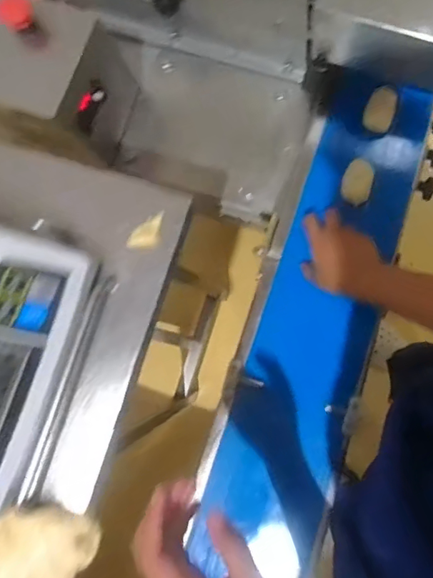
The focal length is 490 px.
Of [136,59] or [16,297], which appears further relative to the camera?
[136,59]

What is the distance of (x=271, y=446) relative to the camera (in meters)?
0.651

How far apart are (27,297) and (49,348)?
0.049 m

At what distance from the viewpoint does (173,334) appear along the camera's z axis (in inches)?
52.63

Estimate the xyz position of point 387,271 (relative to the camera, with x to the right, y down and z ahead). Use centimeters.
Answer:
(19.7, -2.0, 53.2)

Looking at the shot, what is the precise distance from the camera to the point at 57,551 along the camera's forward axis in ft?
1.619

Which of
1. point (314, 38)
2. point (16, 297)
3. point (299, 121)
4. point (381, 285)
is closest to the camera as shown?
point (16, 297)

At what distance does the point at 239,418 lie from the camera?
65.9 cm

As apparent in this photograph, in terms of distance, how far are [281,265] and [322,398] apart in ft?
0.624

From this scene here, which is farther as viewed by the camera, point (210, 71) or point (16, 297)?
point (210, 71)

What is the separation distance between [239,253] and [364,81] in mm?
783

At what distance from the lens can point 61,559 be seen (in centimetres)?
49.5

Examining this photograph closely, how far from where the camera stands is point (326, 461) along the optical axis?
0.644 metres

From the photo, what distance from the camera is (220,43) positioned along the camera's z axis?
757 millimetres

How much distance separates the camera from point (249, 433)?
656mm

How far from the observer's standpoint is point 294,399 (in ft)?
2.161

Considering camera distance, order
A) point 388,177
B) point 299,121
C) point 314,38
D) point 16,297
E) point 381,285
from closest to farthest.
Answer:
1. point 16,297
2. point 381,285
3. point 314,38
4. point 388,177
5. point 299,121

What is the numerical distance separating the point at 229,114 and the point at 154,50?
150mm

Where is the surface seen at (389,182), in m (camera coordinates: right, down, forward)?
(0.250, -0.153, 0.660)

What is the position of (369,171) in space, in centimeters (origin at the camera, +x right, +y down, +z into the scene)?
(22.3, -17.1, 66.7)

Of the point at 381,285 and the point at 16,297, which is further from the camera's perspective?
the point at 381,285

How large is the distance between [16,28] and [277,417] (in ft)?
1.897

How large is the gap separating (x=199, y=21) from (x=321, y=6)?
25.8 cm
